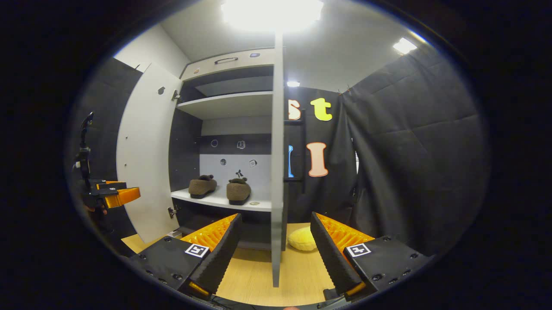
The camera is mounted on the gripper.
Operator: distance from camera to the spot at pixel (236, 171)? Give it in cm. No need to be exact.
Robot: 73 cm.
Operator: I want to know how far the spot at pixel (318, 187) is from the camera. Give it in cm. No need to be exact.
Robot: 129 cm.
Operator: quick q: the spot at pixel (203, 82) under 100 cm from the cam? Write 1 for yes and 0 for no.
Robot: 1
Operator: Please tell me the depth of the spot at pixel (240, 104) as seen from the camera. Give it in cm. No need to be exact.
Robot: 56 cm.
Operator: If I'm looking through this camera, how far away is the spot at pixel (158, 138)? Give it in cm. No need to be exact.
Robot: 40 cm.
